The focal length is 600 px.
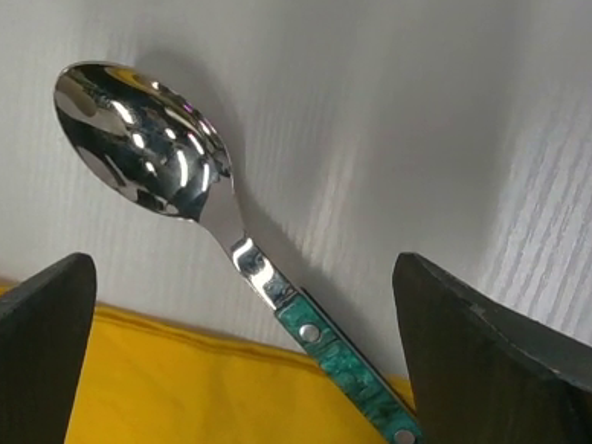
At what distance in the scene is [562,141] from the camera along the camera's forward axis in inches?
6.68

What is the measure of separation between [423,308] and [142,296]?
119mm

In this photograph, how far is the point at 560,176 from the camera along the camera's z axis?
173mm

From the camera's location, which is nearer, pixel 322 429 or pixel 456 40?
pixel 456 40

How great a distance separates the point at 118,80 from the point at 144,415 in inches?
5.15

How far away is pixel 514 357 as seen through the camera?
0.291 ft

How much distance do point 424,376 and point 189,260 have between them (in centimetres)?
10.2

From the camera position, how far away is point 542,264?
7.14 inches

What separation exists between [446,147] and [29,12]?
0.143m

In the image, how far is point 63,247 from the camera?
0.712ft

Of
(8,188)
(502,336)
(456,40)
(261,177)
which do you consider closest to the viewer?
(502,336)

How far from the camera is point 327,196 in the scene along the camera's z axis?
0.189 metres

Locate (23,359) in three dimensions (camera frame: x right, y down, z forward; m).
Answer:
(-0.047, 0.024, 0.101)

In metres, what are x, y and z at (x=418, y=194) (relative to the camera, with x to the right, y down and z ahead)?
(0.037, -0.009, 0.183)

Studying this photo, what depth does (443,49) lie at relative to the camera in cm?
16.8

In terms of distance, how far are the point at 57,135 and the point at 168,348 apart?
86 mm

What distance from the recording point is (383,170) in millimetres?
183

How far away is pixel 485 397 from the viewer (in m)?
0.098

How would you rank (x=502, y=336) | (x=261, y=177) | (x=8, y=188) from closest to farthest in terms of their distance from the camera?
(x=502, y=336) < (x=261, y=177) < (x=8, y=188)

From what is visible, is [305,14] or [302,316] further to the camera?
[302,316]

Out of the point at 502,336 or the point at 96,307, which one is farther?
the point at 96,307

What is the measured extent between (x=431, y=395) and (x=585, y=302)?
0.266ft

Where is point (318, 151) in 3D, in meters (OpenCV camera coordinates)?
(0.007, -0.022, 0.185)
